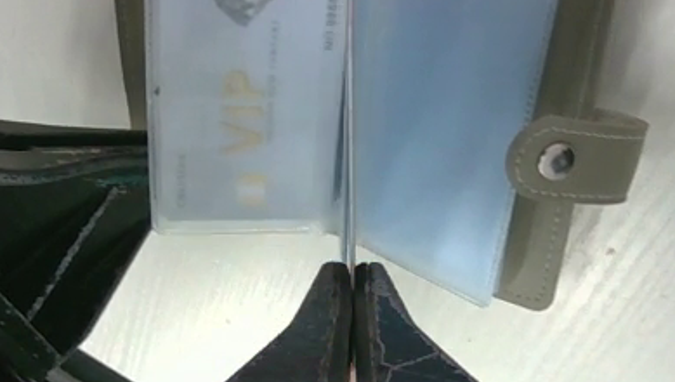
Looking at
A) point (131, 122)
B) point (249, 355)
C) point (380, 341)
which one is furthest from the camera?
point (249, 355)

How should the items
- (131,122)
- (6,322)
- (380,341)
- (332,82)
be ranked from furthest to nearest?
(131,122), (332,82), (6,322), (380,341)

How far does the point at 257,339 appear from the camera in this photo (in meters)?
0.293

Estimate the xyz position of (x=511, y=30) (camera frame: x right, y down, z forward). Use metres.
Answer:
(0.048, -0.044, 0.204)

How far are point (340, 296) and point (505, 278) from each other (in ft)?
0.421

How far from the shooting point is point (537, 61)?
0.669ft

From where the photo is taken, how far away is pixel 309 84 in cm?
22.0

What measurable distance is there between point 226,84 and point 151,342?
142 mm

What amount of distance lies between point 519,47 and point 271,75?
0.233 feet

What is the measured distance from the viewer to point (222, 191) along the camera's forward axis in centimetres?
23.0

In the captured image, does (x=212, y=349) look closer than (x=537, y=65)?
No

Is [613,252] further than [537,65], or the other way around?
[613,252]

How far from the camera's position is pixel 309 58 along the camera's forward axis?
0.712 ft

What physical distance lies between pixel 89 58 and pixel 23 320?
4.33 inches

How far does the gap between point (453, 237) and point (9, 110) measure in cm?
18.2

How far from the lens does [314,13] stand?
212 mm

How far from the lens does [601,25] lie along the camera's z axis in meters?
0.202

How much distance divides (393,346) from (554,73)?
0.440 ft

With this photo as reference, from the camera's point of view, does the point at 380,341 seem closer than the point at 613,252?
Yes

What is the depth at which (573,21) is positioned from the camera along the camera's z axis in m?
0.202

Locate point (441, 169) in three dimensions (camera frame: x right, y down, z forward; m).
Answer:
(0.032, -0.007, 0.228)

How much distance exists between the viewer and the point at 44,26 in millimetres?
276

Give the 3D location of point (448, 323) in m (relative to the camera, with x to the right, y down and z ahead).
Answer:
(0.039, 0.046, 0.258)
